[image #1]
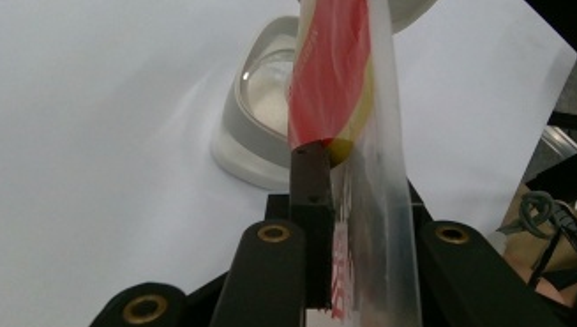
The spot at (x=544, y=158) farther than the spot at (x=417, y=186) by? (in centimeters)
85.6 cm
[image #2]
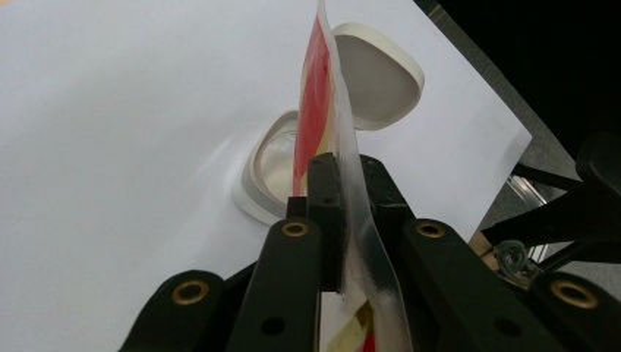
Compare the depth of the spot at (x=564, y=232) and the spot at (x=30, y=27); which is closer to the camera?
the spot at (x=30, y=27)
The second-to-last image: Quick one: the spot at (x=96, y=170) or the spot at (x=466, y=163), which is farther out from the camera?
the spot at (x=466, y=163)
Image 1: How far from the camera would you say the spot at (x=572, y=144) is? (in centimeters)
122.2 cm
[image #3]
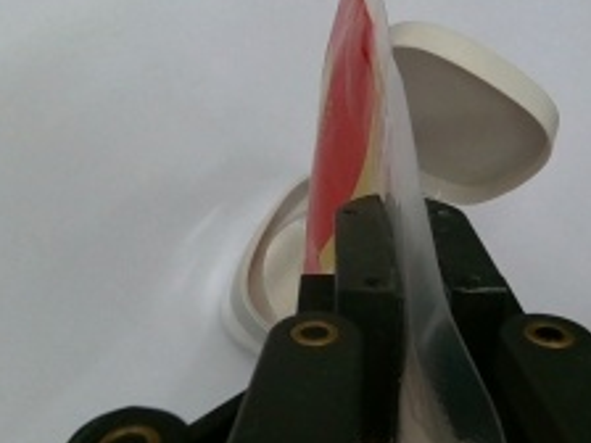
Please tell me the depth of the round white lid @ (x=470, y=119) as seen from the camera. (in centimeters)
19.0 cm
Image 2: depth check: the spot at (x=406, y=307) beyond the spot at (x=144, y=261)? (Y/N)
N
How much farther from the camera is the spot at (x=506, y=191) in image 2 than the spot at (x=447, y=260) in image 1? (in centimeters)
117.9 cm
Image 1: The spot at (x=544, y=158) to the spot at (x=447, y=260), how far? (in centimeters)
137.2 cm
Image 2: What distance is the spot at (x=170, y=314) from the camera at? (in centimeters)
5.4 cm
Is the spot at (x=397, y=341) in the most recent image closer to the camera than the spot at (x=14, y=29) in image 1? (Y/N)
Y
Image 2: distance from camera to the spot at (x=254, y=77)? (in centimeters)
34.3 cm
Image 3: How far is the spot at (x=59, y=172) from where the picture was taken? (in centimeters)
31.6 cm
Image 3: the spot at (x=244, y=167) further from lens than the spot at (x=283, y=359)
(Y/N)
Y
